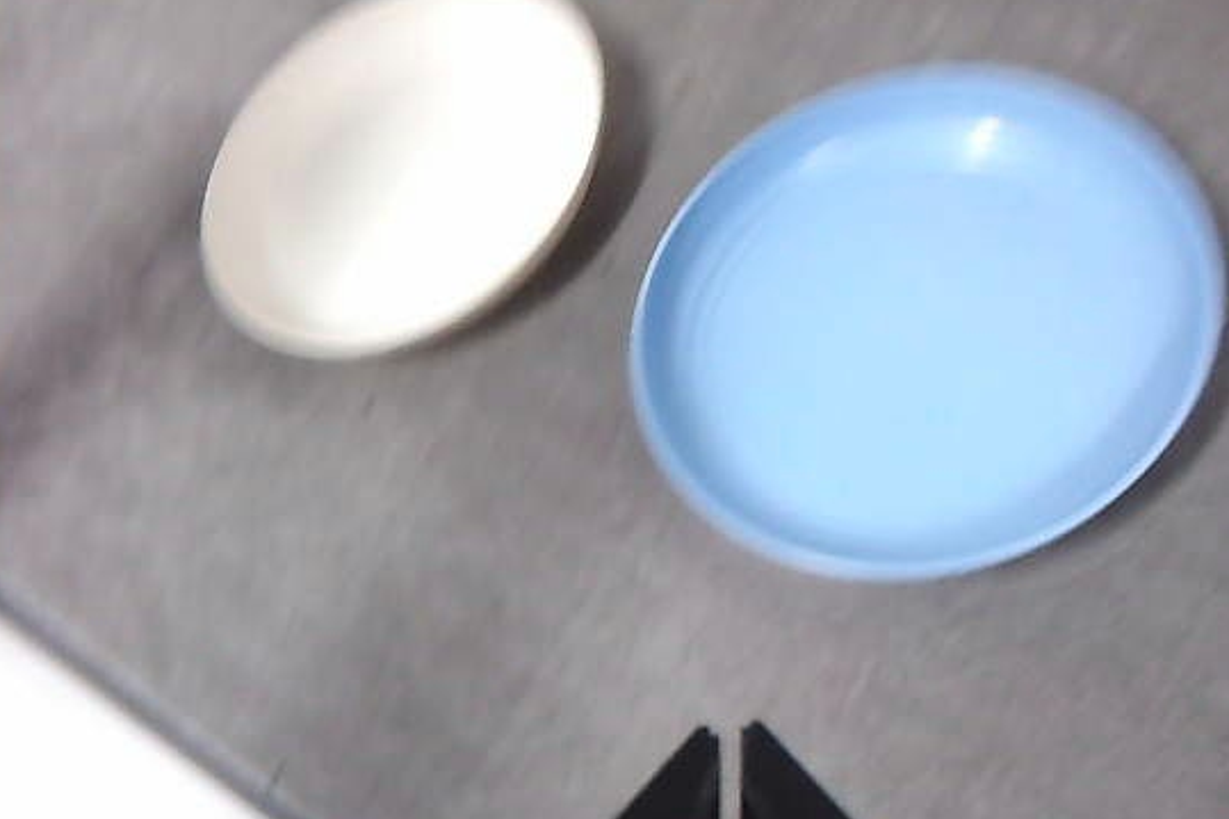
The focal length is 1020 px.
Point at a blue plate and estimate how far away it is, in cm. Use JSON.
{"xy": [933, 315], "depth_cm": 37.4}
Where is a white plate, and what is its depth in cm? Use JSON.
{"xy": [404, 160], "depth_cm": 48.0}
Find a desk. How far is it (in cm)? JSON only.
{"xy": [436, 655], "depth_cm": 39.2}
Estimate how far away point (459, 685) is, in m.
0.385
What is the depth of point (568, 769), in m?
0.361
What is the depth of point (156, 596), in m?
0.441
